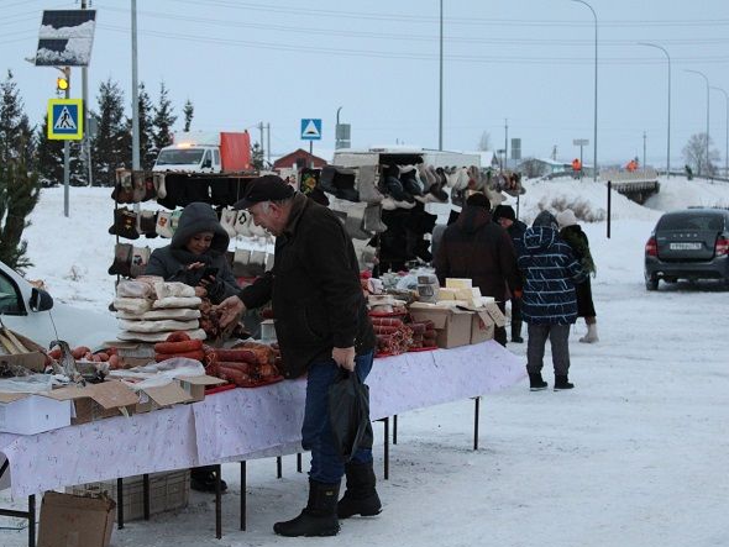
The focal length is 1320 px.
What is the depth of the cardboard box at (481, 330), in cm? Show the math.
Edge pixels: (477, 312), (477, 343)
True size ≈ 22.6 cm
Size in the image = 343 - 312 = 31 px
Depth = focal length × true size / size in the image = 1320 × 22.6 / 31 = 962.3 cm
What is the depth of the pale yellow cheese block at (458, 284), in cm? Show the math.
Edge pixels: (445, 283), (472, 284)
True size ≈ 20.2 cm
Size in the image = √((472 - 445)² + (284 - 283)²) = 27 px
Depth = focal length × true size / size in the image = 1320 × 20.2 / 27 = 987.6 cm
